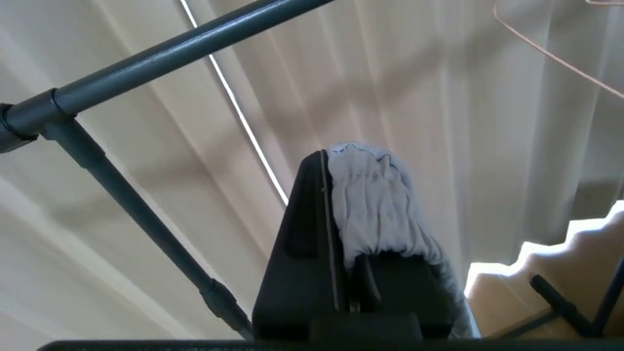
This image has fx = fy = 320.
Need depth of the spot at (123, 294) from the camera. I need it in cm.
About 76.0 cm from the camera.
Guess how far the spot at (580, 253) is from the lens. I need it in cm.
Depth: 103.9 cm.
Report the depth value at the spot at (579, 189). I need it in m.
Its depth is about 0.936 m.
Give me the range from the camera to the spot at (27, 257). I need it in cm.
64.1 cm or so.
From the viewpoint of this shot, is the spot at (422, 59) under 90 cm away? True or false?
true
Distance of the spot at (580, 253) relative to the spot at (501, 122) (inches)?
Roughly 26.1 in.
